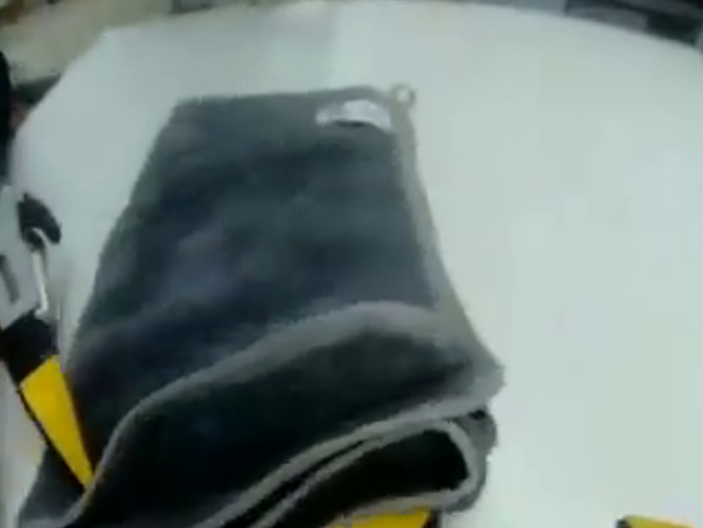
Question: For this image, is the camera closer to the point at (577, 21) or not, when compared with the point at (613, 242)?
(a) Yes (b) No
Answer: (b)

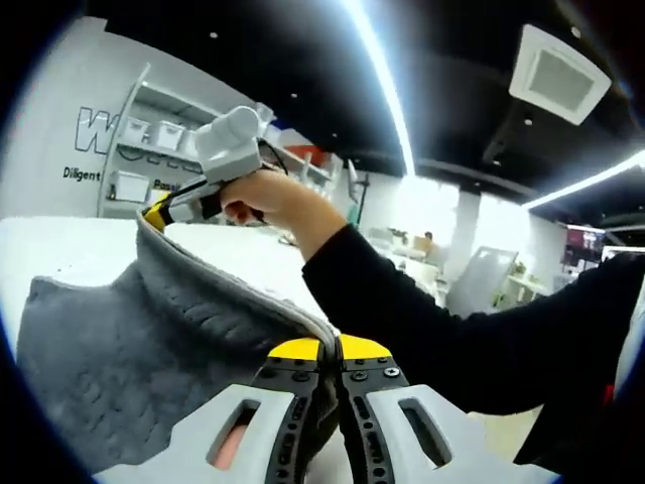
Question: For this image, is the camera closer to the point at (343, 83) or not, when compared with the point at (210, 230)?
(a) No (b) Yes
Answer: (a)

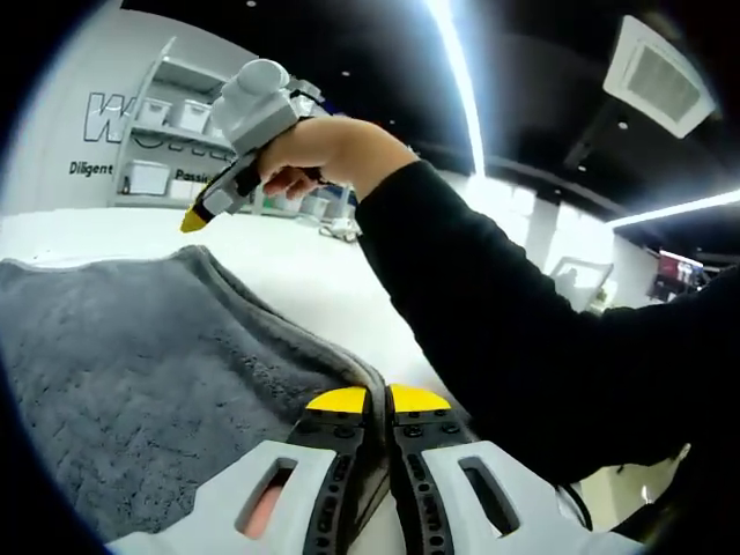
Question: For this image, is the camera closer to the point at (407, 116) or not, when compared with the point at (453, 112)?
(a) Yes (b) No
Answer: (b)

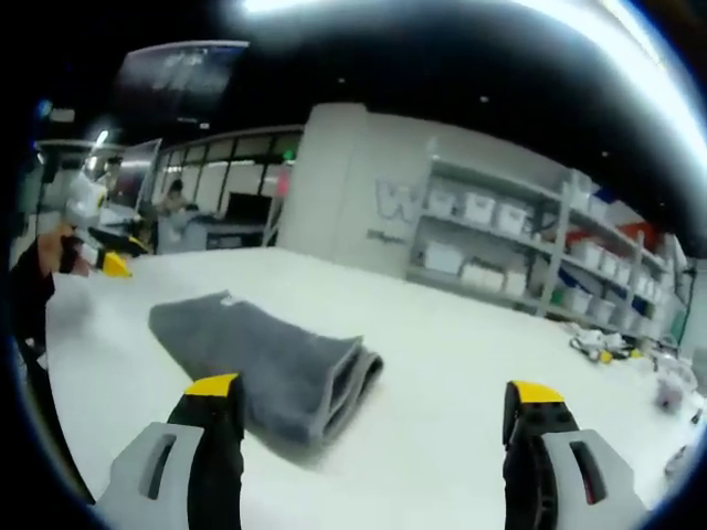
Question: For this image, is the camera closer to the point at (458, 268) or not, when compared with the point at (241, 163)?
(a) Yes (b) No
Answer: (a)

